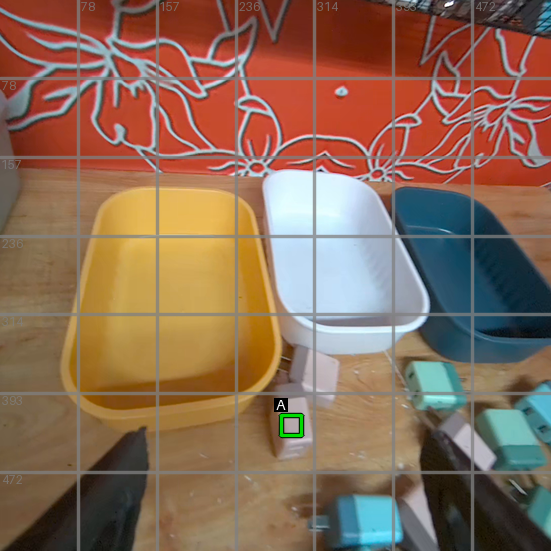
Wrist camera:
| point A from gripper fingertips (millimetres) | 189 |
